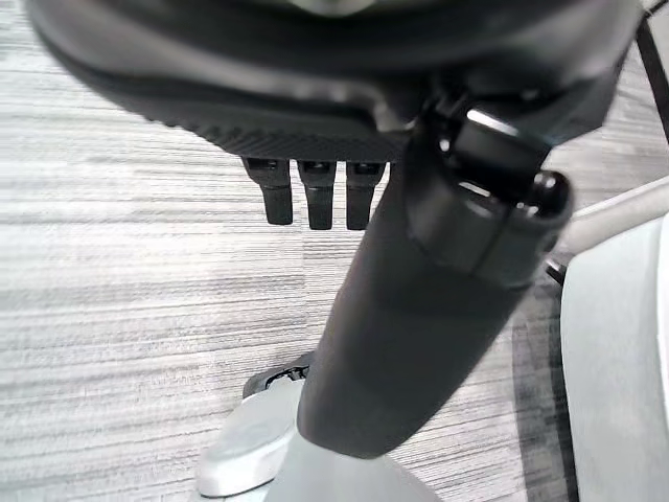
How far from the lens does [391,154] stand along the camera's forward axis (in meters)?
0.072

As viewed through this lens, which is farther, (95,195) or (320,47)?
(95,195)

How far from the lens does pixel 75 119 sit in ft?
1.882

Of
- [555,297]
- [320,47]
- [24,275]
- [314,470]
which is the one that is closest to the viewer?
[320,47]

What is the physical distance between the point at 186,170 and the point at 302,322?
0.363 m

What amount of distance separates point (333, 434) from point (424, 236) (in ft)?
0.263

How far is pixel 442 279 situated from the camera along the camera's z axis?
6.4 cm

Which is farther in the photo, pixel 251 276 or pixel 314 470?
pixel 251 276

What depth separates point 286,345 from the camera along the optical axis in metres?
0.586

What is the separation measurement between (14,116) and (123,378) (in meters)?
0.501

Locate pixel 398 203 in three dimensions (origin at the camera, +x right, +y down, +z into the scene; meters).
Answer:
(0.010, -0.012, 0.063)

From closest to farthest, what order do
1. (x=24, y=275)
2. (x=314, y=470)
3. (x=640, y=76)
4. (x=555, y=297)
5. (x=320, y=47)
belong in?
(x=320, y=47) < (x=314, y=470) < (x=24, y=275) < (x=555, y=297) < (x=640, y=76)

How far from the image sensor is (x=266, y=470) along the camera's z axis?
214 mm

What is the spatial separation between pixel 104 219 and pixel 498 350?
80.2 centimetres

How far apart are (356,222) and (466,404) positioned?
0.620m

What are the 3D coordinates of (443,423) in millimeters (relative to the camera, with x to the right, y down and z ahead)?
(183, 311, 618)

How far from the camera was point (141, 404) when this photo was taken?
525 millimetres

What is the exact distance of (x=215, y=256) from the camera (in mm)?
588

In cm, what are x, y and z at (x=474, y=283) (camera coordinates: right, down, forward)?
(2.5, 0.4, 6.3)

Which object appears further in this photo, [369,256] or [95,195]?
[95,195]

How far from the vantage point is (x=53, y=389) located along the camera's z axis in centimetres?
50.0

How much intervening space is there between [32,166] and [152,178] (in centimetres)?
19.0

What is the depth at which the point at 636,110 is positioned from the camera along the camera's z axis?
3.253ft
